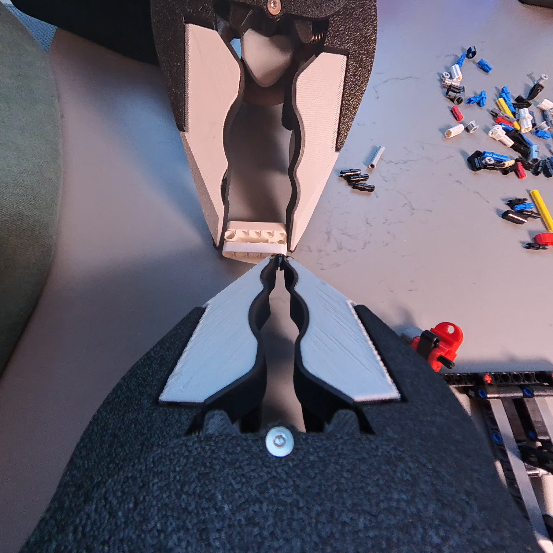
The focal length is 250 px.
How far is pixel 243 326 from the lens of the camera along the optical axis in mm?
86

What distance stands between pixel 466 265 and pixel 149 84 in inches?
11.28

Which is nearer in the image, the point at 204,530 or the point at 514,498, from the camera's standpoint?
the point at 204,530

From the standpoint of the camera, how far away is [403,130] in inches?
8.72

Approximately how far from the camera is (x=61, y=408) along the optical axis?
129 millimetres

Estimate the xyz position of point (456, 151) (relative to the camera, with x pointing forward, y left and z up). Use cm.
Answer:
(22.1, -16.2, 11.2)

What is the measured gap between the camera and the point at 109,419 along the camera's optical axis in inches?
2.33

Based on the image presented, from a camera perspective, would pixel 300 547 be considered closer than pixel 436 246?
Yes

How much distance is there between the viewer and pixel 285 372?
0.147 m

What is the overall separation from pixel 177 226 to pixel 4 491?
0.157m

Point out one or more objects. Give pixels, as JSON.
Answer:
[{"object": "tiny black pin", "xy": [278, 262]}]

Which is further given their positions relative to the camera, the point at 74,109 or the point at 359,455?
the point at 74,109

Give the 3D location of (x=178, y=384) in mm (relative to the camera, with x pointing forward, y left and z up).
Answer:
(67, 27, -30)

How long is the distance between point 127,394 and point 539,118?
0.405m

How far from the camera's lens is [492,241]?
0.635 feet

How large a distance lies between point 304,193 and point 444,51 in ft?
0.910

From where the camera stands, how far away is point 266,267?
0.121 m

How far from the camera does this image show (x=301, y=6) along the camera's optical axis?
0.107 meters
